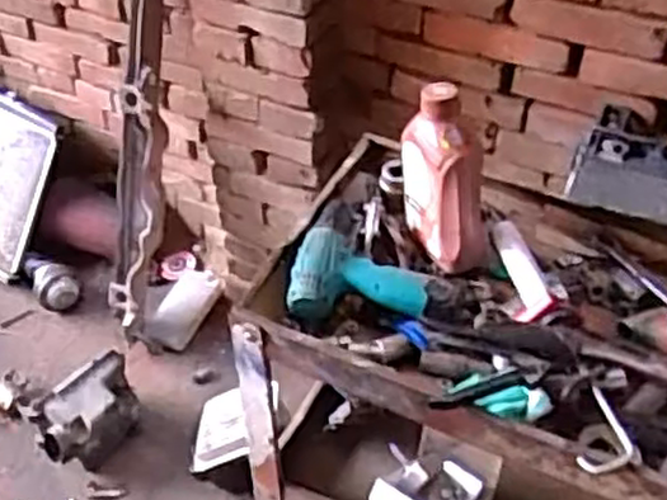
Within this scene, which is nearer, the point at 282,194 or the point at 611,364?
the point at 611,364

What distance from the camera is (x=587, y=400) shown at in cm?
93.3

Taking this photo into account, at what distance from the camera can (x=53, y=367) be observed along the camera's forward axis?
194.6 cm

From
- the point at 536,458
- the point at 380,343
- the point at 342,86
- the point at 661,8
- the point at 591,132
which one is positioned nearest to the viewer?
the point at 536,458

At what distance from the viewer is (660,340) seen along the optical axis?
953 mm

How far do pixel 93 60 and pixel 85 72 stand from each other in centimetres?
4.3

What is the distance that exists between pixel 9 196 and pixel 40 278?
0.750 ft

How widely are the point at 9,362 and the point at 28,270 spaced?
21.6 cm

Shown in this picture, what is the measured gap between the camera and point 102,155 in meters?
2.113

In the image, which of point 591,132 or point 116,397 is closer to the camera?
point 591,132

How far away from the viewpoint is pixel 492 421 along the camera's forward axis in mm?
897

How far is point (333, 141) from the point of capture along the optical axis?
1720 millimetres

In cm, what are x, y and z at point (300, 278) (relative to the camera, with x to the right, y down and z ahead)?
(-3.9, 3.2, 101.7)

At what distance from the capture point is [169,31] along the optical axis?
176.8 cm

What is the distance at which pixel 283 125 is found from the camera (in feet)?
5.322

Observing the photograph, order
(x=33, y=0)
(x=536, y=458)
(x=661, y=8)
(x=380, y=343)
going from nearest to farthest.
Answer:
(x=536, y=458)
(x=380, y=343)
(x=661, y=8)
(x=33, y=0)

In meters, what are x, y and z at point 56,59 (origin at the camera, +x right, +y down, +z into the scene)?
(-0.645, -0.445, 2.020)

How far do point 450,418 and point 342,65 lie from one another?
86.5 centimetres

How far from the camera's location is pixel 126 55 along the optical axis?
6.166 ft

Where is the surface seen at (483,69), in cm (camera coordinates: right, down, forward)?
(24.5, -29.9, 147.8)

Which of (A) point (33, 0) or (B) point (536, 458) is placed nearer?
(B) point (536, 458)

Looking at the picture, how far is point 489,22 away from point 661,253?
1.650 feet

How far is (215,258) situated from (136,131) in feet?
1.628
